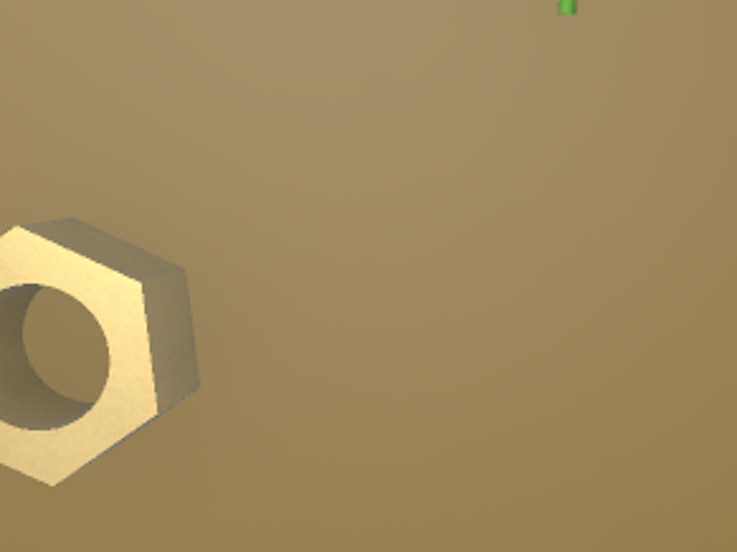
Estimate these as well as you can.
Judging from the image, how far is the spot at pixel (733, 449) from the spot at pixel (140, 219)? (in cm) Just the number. 11.7
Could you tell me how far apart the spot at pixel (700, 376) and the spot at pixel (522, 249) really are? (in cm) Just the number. 4.1
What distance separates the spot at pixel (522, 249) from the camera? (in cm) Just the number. 20.6
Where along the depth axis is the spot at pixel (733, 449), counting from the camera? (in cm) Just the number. 20.2
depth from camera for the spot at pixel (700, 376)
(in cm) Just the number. 20.2
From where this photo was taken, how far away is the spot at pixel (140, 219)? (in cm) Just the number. 22.0
